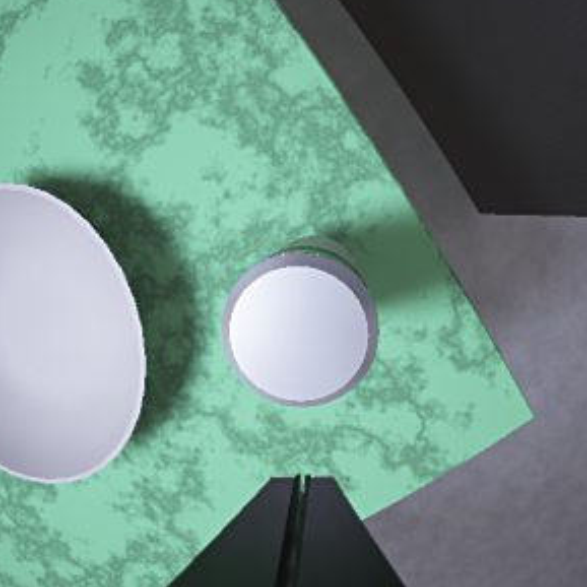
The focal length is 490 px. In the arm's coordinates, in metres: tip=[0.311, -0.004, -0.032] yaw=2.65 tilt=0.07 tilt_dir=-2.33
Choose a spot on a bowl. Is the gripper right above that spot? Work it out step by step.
Bowl: pixel (29, 334)
Where the gripper would land: (314, 392)
Error right in the picture ≈ -0.203 m
Error up in the picture ≈ -0.010 m, after correcting for the viewing angle (in raw pixels, the point is above the landing spot)
Picture right, in the arm's axes = (cos(yaw), sin(yaw)) = (cos(2.65), sin(2.65)) = (-0.882, 0.472)
Picture up, in the arm's axes = (-sin(yaw), cos(yaw)) = (-0.472, -0.882)
Move = error right · picture right + error up · picture up = -0.203 · (-0.882, 0.472) + (-0.010) · (-0.472, -0.882) = (0.184, -0.087) m
Target = tip + move = (0.311, -0.004) + (0.184, -0.087) = (0.495, -0.091) m
Distance to move = √(0.184² + (-0.087)²) = 0.204 m
Lined up (within 0.02 m)? 0.204 ≥ 0.02, so no
